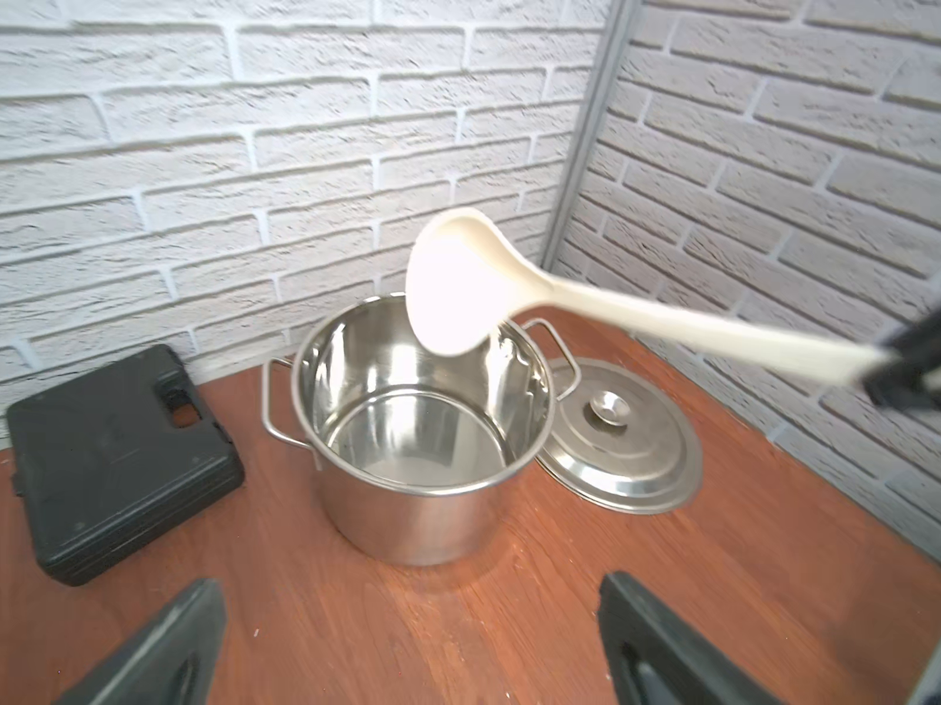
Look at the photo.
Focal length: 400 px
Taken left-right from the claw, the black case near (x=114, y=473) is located 312 millimeters left.
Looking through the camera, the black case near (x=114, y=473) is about 413 millimeters away.
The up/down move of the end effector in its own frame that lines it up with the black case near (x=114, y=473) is 195 millimeters down.
